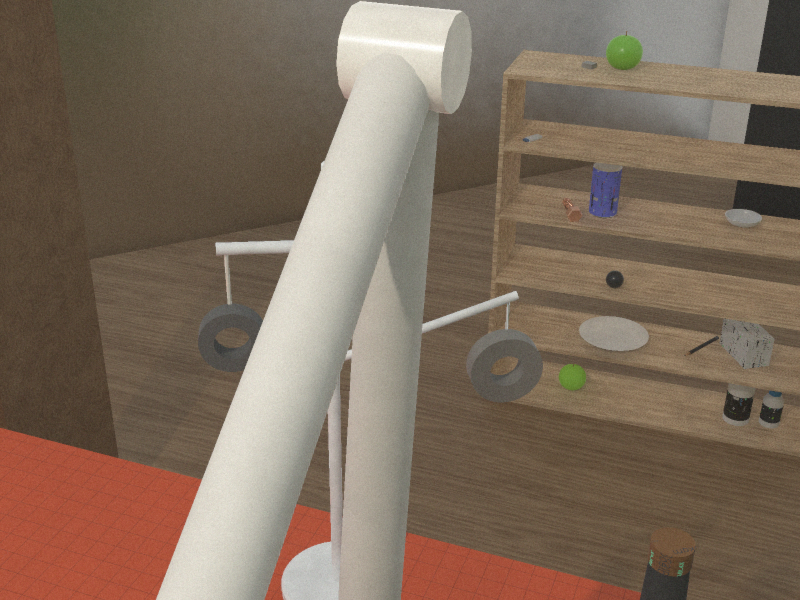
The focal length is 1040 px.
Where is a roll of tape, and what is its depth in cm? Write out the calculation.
Pixel: (223, 321)
Edge pixels: (214, 367), (238, 304)
Apparent span = sqrt((238 - 214)^2 + (367 - 304)^2) = 67 px
Physical span: about 6.2 cm
Depth = focal length * physical span / apparent span = 1040 * 6.2 / 67 = 96.2 cm
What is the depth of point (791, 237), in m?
2.35
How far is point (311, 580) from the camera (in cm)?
107.7
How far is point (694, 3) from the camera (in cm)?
404.7
